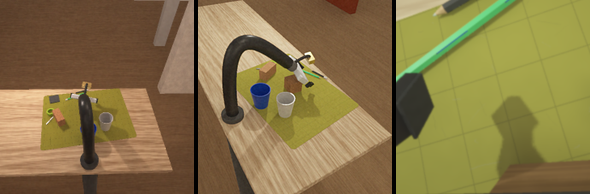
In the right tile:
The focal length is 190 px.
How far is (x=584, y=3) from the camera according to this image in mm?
133

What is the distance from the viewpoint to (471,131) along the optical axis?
0.521 ft

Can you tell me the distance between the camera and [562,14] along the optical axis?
5.44 inches

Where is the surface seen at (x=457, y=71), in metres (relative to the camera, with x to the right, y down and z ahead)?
(-0.029, -0.022, 0.165)

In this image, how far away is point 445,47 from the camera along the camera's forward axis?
16.0 centimetres

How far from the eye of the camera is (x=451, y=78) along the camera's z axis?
166 millimetres

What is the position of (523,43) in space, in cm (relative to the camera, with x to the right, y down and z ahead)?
(2.4, -4.3, 14.8)

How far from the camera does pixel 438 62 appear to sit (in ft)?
0.559

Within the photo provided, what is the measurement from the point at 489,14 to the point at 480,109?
7.5cm

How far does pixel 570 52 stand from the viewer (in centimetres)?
13.6

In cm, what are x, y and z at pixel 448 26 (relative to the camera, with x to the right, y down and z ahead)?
(-3.8, -6.2, 16.9)

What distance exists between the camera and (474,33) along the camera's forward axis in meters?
0.161

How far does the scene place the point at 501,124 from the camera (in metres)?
0.151
